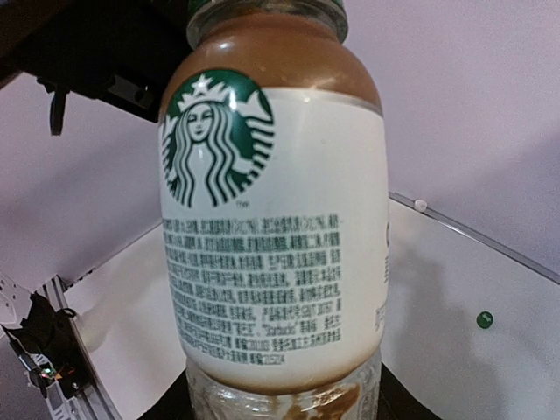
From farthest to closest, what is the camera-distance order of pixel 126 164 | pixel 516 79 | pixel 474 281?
pixel 126 164 → pixel 474 281 → pixel 516 79

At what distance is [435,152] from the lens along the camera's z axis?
566mm

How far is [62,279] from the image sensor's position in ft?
1.906

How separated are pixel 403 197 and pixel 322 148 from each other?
697 millimetres

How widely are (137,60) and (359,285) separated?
0.417ft

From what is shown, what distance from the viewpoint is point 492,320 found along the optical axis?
39.8cm

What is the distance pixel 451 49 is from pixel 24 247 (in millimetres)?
954

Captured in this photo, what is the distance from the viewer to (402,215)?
0.627 m

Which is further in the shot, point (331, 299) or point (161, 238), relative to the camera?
point (161, 238)

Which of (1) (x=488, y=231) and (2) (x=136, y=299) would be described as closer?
(2) (x=136, y=299)

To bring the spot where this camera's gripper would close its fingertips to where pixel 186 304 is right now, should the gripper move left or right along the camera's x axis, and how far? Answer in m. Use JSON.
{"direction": "left", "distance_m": 0.019}

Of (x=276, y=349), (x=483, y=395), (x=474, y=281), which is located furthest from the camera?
(x=474, y=281)

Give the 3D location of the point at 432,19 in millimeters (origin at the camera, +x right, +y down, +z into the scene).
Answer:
(273, -341, 415)

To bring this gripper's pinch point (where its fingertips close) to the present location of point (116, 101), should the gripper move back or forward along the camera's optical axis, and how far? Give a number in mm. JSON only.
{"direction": "forward", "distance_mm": 30}

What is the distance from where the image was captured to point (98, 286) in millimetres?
546

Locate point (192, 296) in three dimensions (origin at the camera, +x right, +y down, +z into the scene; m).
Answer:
(-0.016, 0.016, 0.052)

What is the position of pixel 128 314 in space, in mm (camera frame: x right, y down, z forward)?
(-291, 200, 492)

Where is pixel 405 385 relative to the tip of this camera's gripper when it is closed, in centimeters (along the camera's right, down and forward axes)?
(18.1, 20.6, 26.6)

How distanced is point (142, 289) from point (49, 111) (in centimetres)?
40.1

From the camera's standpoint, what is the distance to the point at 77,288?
54.3 centimetres

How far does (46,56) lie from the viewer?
7.4 cm

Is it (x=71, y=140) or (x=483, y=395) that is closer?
(x=483, y=395)

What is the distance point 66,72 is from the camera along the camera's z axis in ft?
0.278

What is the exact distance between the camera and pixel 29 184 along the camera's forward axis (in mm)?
456

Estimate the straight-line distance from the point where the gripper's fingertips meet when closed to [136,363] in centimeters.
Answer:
45.6

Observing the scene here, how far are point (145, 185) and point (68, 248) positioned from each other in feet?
0.803

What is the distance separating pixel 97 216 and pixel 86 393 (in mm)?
391
